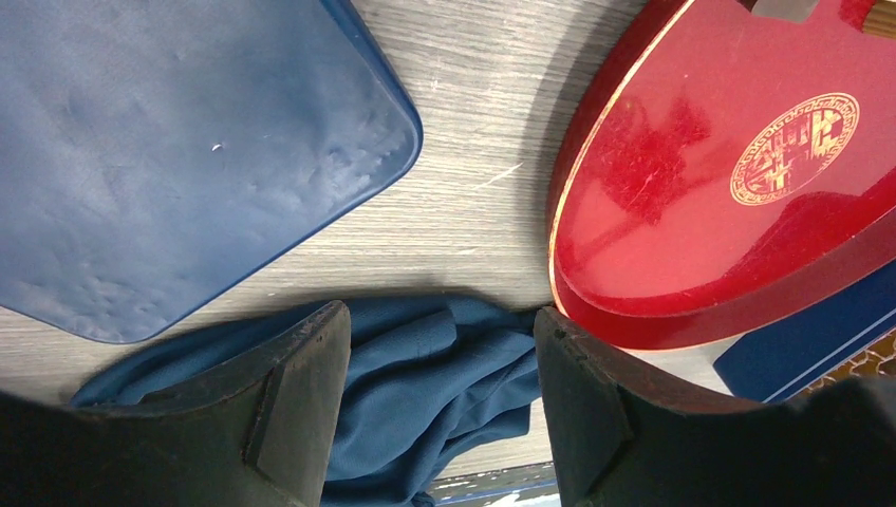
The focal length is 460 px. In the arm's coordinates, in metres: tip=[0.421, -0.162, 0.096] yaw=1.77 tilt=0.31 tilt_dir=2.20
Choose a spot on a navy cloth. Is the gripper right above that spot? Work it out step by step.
Navy cloth: pixel (440, 395)
Where the gripper would land: (395, 184)
Error right in the picture: about 0.010 m
Error up in the picture: about -0.124 m
Picture right, in the arm's axes = (cos(yaw), sin(yaw)) = (cos(1.77), sin(1.77)) = (-0.198, 0.980)
Picture up, in the arm's axes = (-sin(yaw), cos(yaw)) = (-0.980, -0.198)
Move = error right * picture right + error up * picture up = 0.010 * (-0.198, 0.980) + (-0.124) * (-0.980, -0.198) = (0.120, 0.034) m
New position = tip + move = (0.421, -0.162) + (0.120, 0.034) = (0.541, -0.128) m
Distance to move = sqrt(0.120^2 + 0.034^2) = 0.125 m
Lined up (within 0.02 m)? 0.125 >= 0.02, so no
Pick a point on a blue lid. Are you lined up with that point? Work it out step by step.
Blue lid: pixel (209, 120)
Where the gripper would land: (395, 184)
Error right in the picture: about -0.063 m
Error up in the picture: about 0.043 m
Picture right, in the arm's axes = (cos(yaw), sin(yaw)) = (cos(1.77), sin(1.77)) = (-0.198, 0.980)
Picture up, in the arm's axes = (-sin(yaw), cos(yaw)) = (-0.980, -0.198)
Move = error right * picture right + error up * picture up = -0.063 * (-0.198, 0.980) + 0.043 * (-0.980, -0.198) = (-0.030, -0.070) m
New position = tip + move = (0.421, -0.162) + (-0.030, -0.070) = (0.391, -0.232) m
Distance to move = sqrt((-0.030)^2 + (-0.070)^2) = 0.076 m
Lined up (within 0.02 m)? 0.076 >= 0.02, so no
